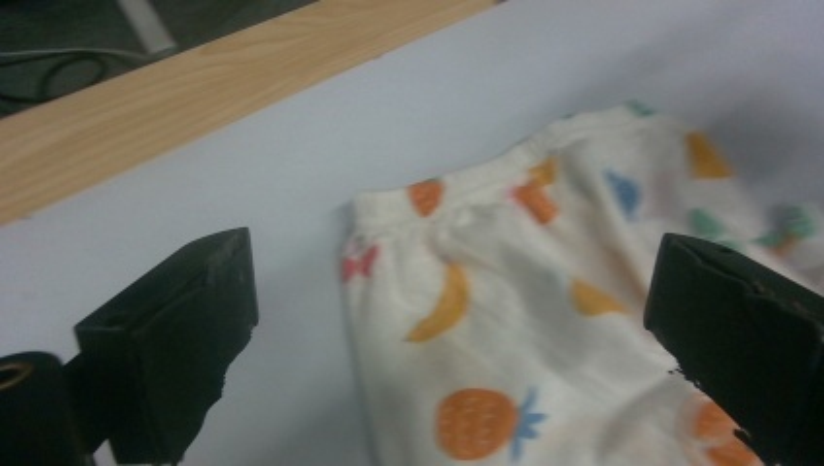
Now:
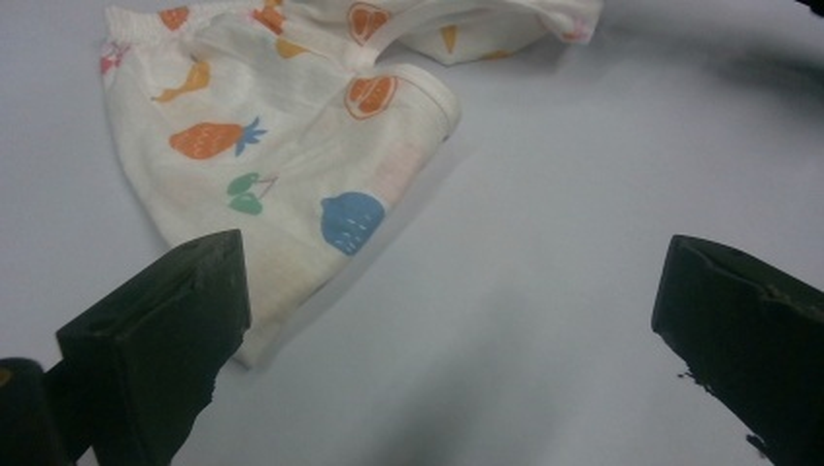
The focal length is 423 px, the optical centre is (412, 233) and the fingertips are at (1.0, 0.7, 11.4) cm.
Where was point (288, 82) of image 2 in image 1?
[578, 345]
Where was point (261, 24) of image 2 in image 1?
[526, 213]
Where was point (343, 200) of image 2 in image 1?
out of view
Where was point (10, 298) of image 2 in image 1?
out of view
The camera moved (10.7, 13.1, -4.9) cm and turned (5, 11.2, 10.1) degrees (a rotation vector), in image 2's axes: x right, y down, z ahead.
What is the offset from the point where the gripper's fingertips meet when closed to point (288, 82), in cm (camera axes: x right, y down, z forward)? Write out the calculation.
Same point in image 1: (578, 345)
Lens distortion: small
Without the rotation = (578, 345) rotated by (-5, -11.2, -10.1) degrees = (511, 354)
Parallax in y = 354 − 82 = 272 px
Pixels from centre = 354 − 233 = 121 px
Depth = (focal length × move down − pixels from centre × move ahead) ÷ parallax = (423 × 13.1 − 121 × (-4.9)) ÷ 272 = (5541.3 − (-592.9)) ÷ 272 = 6134.2 ÷ 272 = 22.6 cm
Right of the camera = (x − centre x) × depth ÷ focal length = (288 − 412) × 22.6 ÷ 423 = -6.6 cm
Down from the camera = (y − centre y) × depth ÷ focal length = (82 − 233) × 22.6 ÷ 423 = -8.1 cm
Offset = (right, down, depth) − fingertips = (-6.6, -8.1, 22.6) − (1.0, 0.7, 11.4) = (-7.6, -8.8, 11.2) cm
Between the fingers? no
